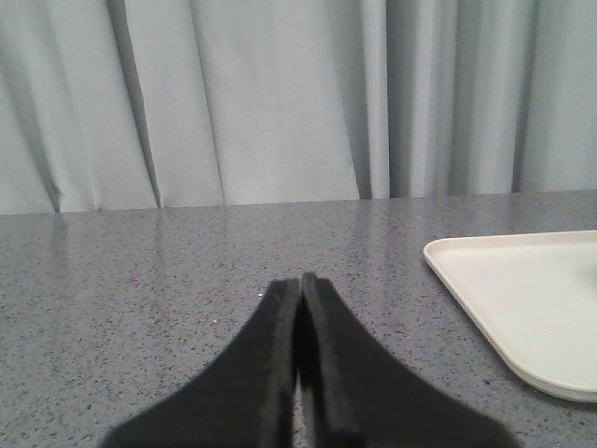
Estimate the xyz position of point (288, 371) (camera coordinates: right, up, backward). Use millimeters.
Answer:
(-2, -31, -84)

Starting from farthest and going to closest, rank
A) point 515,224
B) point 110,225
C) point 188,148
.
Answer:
point 188,148
point 110,225
point 515,224

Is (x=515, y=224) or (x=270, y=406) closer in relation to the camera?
(x=270, y=406)

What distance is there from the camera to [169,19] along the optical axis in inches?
21.80

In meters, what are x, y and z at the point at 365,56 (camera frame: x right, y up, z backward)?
(0.086, 0.191, -0.596)

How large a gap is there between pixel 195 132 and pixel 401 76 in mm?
288

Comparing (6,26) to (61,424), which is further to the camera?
(6,26)

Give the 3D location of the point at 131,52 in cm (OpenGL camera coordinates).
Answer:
(-21.1, 18.8, -57.7)

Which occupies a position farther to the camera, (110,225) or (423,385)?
(110,225)

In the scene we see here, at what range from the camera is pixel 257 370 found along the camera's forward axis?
75mm

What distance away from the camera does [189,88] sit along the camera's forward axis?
0.581 metres

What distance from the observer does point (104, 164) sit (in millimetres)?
608

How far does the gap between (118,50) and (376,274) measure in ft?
1.416

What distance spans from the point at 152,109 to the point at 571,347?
0.507 metres

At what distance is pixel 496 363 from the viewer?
0.904 feet

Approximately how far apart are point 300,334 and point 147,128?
0.537 metres

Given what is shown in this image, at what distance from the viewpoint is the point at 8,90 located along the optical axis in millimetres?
587

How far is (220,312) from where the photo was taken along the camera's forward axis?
13.81 inches

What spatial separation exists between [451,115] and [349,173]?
16.6 cm

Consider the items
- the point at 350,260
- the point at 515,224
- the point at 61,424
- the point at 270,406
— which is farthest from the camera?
the point at 515,224

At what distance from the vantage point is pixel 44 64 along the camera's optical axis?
580 mm

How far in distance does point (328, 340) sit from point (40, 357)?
0.949 ft

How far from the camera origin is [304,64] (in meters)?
0.591
